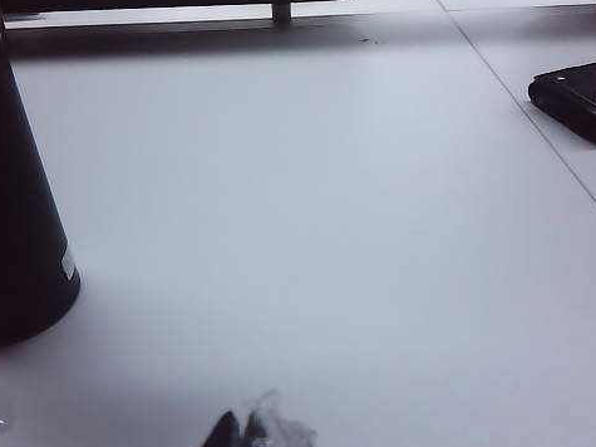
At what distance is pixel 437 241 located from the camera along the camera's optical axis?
13.33 inches

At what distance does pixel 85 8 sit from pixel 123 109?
0.784 feet

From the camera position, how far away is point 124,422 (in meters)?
0.249

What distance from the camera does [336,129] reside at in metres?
0.456

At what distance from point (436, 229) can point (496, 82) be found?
0.236 m

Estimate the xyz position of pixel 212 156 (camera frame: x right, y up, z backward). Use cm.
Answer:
(-6.5, 5.1, -42.9)

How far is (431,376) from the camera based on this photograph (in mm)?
263

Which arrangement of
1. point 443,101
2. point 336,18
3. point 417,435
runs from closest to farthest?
1. point 417,435
2. point 443,101
3. point 336,18

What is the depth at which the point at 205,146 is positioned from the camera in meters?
0.442

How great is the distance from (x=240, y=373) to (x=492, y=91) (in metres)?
0.361

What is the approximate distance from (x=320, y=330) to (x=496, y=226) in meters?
0.135

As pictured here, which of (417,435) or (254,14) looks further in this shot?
(254,14)

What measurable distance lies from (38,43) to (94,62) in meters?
0.107

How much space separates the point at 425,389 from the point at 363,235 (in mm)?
112

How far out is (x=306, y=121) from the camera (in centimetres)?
47.0

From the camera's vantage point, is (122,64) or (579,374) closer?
(579,374)

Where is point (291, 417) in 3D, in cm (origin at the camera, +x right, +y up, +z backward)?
(-0.3, -8.2, -24.8)

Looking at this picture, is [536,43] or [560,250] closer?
[560,250]

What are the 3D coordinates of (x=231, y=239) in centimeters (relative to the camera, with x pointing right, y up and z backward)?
(-4.0, -0.9, -34.7)

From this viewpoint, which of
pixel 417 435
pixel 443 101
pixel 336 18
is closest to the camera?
pixel 417 435

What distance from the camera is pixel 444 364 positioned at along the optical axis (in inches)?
10.55

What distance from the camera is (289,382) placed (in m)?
0.262

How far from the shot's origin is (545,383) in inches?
10.16
